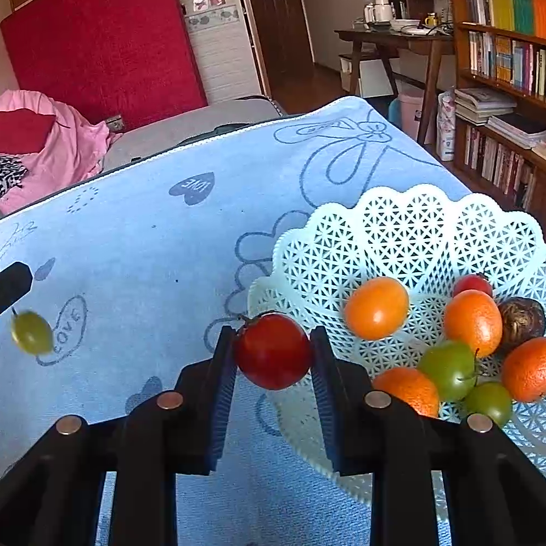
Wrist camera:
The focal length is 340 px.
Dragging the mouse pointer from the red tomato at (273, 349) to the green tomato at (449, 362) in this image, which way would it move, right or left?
right
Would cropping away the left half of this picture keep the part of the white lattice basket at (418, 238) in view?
yes
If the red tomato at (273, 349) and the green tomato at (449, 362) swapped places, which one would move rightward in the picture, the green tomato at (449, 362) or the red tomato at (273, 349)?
the red tomato
